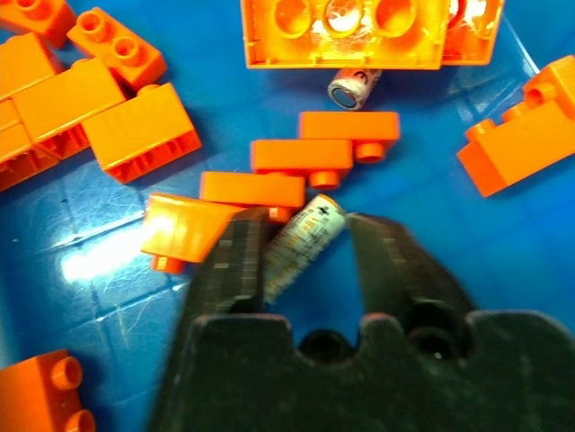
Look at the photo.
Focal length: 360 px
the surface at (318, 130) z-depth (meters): 0.11
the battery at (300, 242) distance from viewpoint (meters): 0.11
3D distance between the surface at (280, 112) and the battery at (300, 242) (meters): 0.05
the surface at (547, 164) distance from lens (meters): 0.11
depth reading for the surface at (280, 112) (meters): 0.13
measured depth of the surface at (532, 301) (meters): 0.11
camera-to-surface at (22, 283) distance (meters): 0.11
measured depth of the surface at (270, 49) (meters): 0.11
